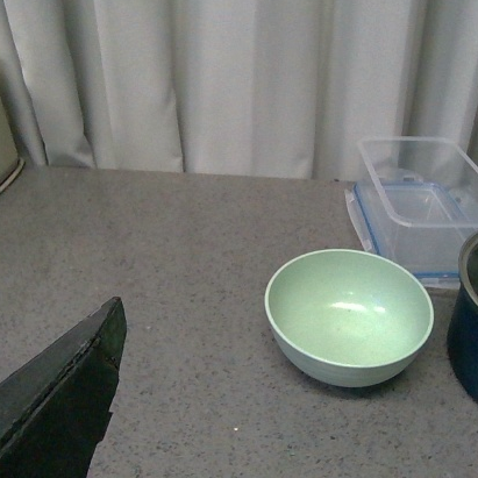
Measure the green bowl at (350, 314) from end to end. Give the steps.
Actual size ≈ 13.3 cm
Edges: (278, 270), (412, 359)
Size in the image = sqrt((412 - 278)^2 + (359 - 270)^2) = 161 px
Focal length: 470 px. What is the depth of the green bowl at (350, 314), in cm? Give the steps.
Depth = focal length * actual size / size in the image = 470 * 13.3 / 161 = 38.8 cm
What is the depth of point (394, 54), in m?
0.584
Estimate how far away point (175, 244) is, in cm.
54.7
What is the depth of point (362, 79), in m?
0.608
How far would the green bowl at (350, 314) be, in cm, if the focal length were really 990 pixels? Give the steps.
Depth = focal length * actual size / size in the image = 990 * 13.3 / 161 = 81.8 cm
